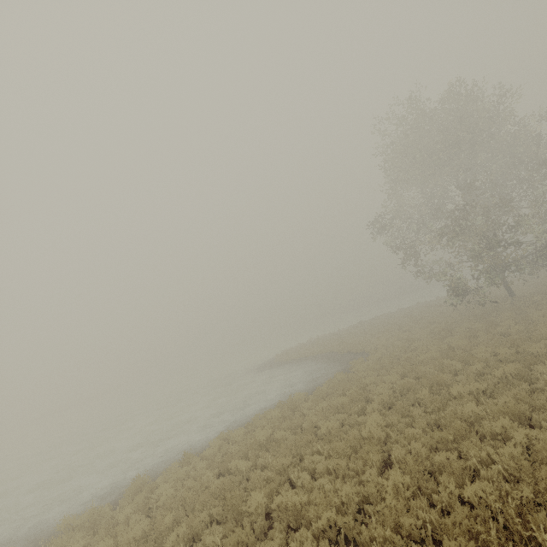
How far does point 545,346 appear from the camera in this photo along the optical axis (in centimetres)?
1102

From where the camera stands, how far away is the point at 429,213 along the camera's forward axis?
87.9ft

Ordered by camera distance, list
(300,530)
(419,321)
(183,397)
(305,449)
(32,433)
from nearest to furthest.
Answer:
(300,530) → (305,449) → (419,321) → (183,397) → (32,433)

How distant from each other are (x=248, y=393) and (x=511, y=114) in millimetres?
26840

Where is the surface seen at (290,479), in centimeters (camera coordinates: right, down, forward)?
(50, 625, 828)

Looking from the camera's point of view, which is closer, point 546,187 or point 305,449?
point 305,449

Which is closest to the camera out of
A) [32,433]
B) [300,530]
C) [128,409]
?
[300,530]

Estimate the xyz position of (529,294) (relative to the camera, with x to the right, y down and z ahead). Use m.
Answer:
(19.46, 1.59, 20.80)

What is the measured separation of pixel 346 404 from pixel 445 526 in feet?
20.6

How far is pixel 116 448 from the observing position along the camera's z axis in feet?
59.4

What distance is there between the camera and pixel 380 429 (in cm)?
854

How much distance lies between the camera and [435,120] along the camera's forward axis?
2042 cm

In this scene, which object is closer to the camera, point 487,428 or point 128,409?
point 487,428

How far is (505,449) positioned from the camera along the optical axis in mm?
6238

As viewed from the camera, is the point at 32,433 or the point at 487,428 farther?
the point at 32,433

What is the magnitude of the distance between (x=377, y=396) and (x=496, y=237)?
45.9 feet

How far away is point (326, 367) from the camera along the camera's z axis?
21.1 m

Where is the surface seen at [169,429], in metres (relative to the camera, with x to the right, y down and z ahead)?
(-6.99, 10.51, 18.42)

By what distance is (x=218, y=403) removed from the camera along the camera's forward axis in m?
21.0

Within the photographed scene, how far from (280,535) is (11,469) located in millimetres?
27431
